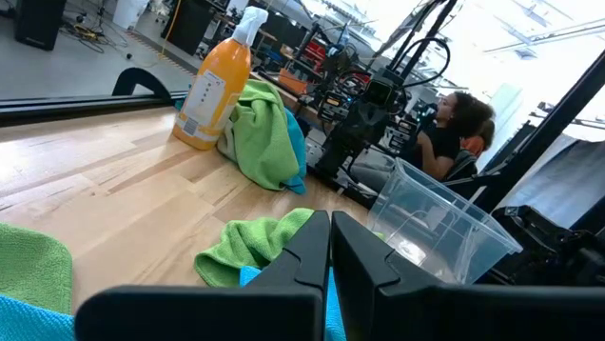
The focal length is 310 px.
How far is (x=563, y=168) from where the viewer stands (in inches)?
114.48

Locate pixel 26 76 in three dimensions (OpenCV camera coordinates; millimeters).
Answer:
(-1971, -669, 2195)

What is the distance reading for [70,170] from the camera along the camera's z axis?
1.132ft

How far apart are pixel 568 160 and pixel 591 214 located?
153.3 cm

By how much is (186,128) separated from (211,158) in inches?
2.66

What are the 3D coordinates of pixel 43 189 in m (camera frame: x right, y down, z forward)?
(-0.256, 0.018, 0.303)

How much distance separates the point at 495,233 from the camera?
0.532m

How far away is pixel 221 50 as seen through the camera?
0.507m

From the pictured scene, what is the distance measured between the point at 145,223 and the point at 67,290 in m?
0.113

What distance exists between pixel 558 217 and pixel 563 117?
94.61 inches

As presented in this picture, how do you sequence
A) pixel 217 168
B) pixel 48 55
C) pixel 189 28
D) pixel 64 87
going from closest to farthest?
pixel 217 168 < pixel 64 87 < pixel 48 55 < pixel 189 28

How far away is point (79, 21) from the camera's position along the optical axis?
3.755 m

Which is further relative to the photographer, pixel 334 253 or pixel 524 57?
pixel 524 57

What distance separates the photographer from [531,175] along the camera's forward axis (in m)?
3.228

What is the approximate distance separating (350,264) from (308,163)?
2.301ft

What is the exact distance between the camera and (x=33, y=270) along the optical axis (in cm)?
22.5

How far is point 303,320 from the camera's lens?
3.5cm

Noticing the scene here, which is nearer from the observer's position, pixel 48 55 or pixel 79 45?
pixel 48 55

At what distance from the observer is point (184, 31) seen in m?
5.408

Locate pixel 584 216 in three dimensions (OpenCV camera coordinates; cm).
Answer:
(165.5, 27.1, 177.4)

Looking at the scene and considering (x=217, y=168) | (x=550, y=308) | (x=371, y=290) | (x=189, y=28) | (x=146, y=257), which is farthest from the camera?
(x=189, y=28)

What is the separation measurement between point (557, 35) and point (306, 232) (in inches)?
204.91

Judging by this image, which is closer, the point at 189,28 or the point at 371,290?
the point at 371,290
